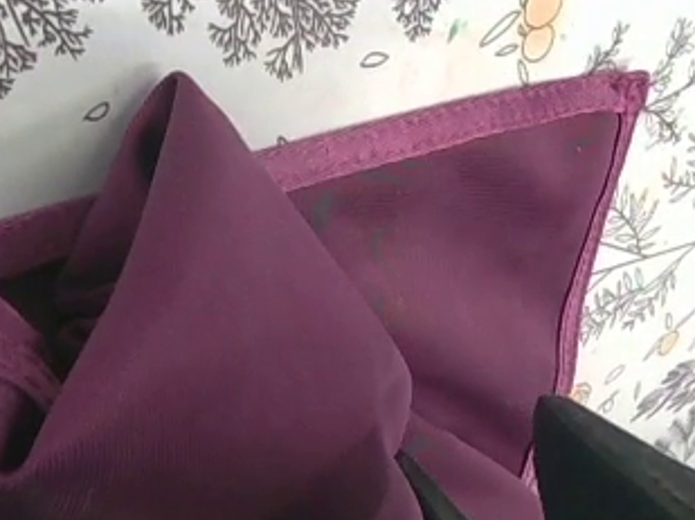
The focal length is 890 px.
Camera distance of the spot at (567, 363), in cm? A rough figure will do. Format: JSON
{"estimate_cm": 23}
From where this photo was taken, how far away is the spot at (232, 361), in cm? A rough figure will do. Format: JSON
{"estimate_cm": 12}
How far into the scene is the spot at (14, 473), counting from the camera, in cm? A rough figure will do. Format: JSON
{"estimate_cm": 9}
